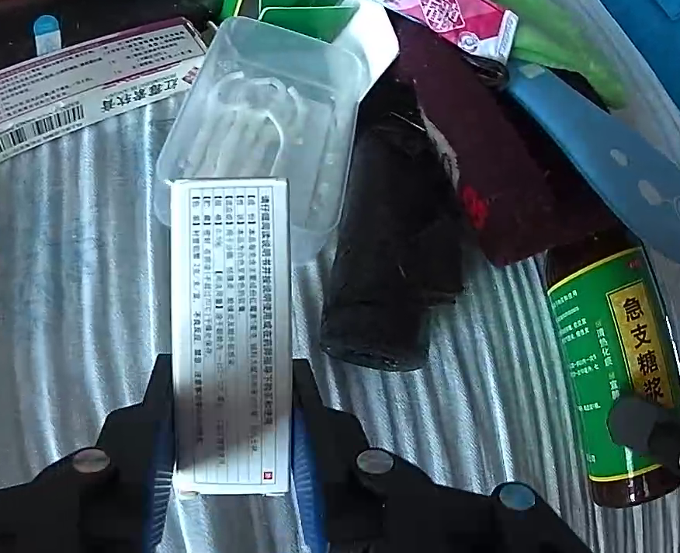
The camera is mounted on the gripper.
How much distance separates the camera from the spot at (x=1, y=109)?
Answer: Measured from the camera, the spot at (x=1, y=109) is 11.7 cm away.
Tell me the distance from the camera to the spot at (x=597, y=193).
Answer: The spot at (x=597, y=193) has a depth from the camera of 14.2 cm.
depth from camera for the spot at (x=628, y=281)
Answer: Judging by eye, the spot at (x=628, y=281) is 16.3 cm from the camera.
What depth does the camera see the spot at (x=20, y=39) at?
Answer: The photo places the spot at (x=20, y=39) at a depth of 11.8 cm.
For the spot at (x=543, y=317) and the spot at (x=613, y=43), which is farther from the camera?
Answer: Comparing how far the spot at (x=543, y=317) and the spot at (x=613, y=43) are from the camera, the farther is the spot at (x=613, y=43).
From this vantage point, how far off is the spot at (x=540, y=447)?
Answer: The spot at (x=540, y=447) lies at roughly 16.1 cm from the camera.
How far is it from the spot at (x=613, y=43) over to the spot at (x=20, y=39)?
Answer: The spot at (x=613, y=43) and the spot at (x=20, y=39) sit about 44.0 cm from each other.
